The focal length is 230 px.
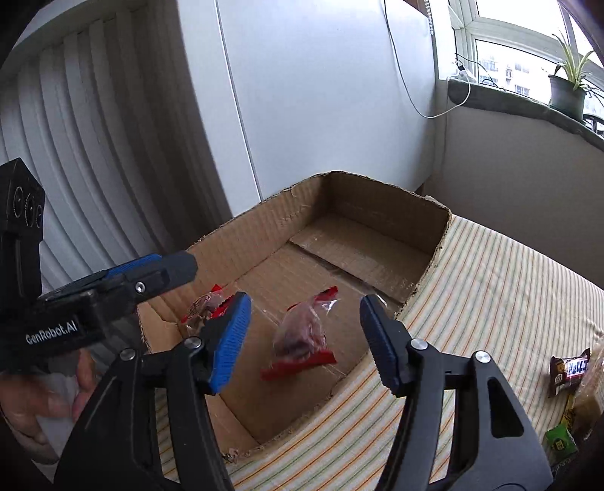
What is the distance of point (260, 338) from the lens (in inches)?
7.09

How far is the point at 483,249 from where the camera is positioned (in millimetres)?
217

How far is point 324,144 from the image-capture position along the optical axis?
0.28 meters

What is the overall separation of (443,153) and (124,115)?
76.7 centimetres

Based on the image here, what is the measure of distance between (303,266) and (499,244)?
249 millimetres

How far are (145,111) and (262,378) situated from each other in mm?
322

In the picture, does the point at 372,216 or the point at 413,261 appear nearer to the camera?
the point at 413,261

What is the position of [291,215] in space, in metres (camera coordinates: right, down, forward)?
(-0.014, -0.027, 0.269)

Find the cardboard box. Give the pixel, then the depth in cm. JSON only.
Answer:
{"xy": [378, 211], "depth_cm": 25.6}

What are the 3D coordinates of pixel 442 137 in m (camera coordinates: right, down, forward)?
(0.416, -0.302, 0.558)

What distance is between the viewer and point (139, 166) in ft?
0.79

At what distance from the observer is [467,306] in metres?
0.17

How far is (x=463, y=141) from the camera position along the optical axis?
1.674 ft

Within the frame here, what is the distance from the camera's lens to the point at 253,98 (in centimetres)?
19.0

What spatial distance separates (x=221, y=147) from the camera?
0.18 metres

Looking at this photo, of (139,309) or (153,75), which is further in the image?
(153,75)

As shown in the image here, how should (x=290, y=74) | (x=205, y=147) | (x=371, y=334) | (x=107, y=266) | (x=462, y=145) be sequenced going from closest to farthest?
(x=371, y=334), (x=205, y=147), (x=290, y=74), (x=107, y=266), (x=462, y=145)

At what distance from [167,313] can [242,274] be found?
0.09 m
